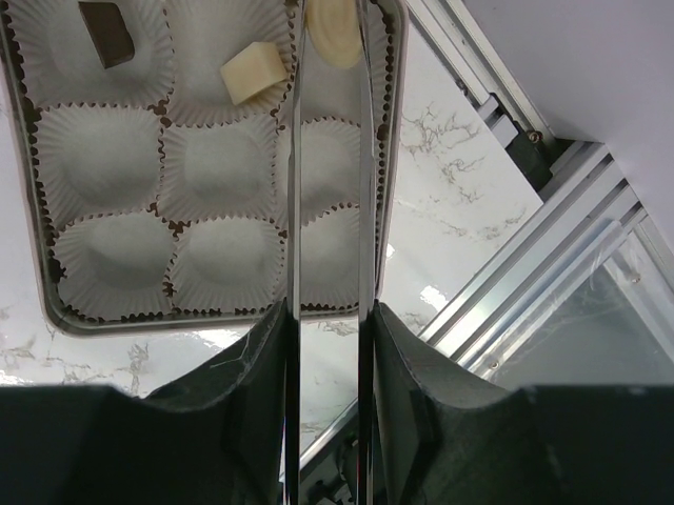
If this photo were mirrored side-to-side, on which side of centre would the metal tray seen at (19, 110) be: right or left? Right.
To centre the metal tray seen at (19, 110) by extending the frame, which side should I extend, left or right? Left.
